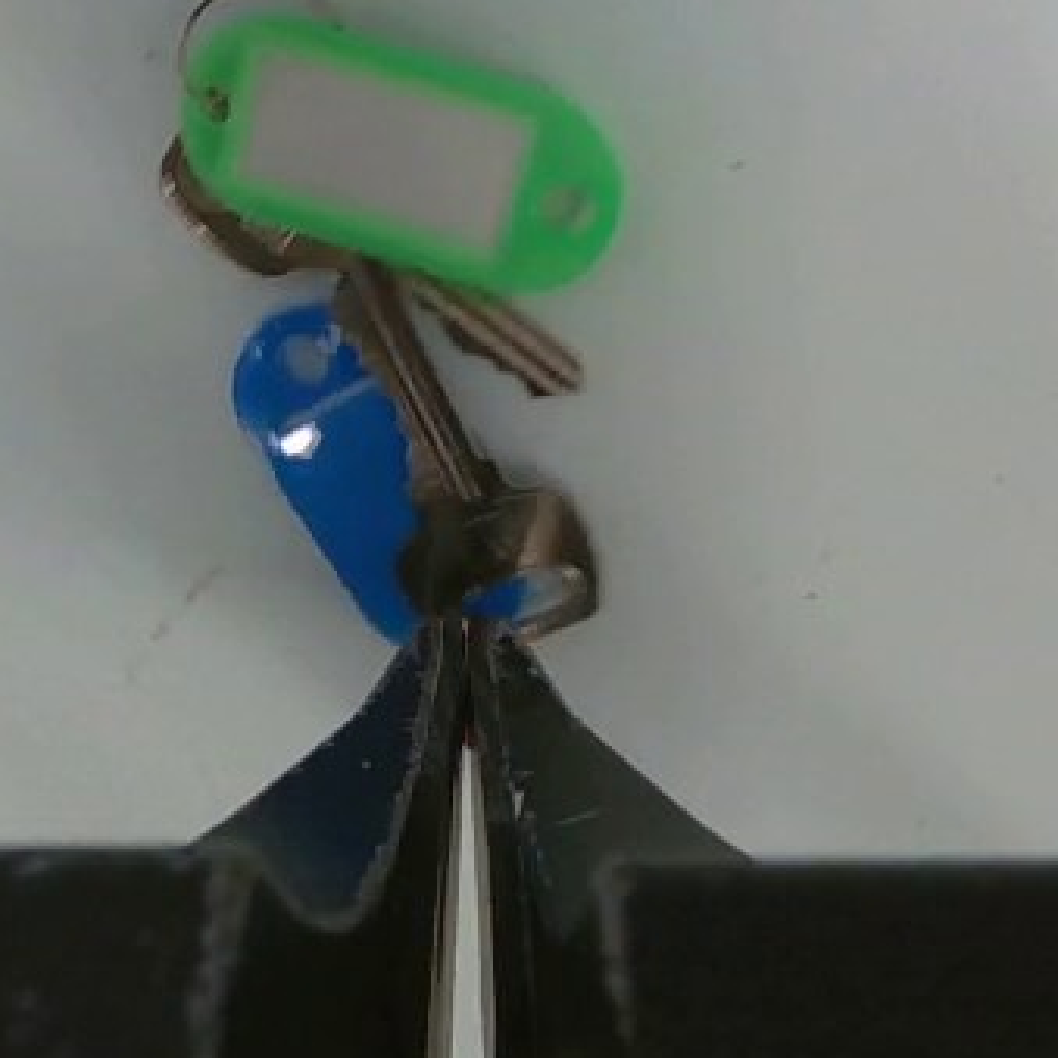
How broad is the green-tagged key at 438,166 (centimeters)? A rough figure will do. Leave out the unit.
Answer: 2
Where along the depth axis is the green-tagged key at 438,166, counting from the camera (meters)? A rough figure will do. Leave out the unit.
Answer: 0.13
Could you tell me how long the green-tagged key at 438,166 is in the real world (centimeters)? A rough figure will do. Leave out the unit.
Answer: 5
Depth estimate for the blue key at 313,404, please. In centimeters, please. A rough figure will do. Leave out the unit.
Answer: 14
